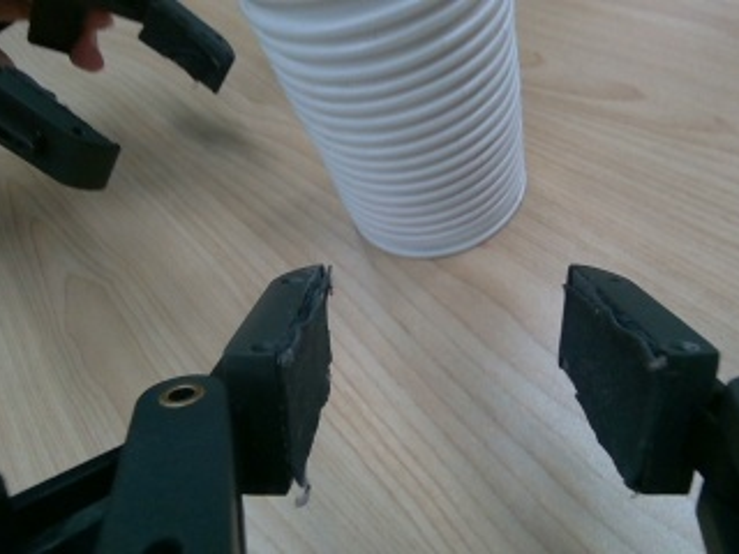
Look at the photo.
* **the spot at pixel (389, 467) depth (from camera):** 15.2 cm
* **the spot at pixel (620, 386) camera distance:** 7.6 cm
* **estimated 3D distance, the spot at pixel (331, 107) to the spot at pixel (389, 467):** 10.6 cm
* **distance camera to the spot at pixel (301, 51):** 12.4 cm
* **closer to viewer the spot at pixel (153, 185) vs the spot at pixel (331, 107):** the spot at pixel (331, 107)
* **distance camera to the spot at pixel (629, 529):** 12.4 cm
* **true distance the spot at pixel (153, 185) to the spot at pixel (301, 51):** 16.9 cm
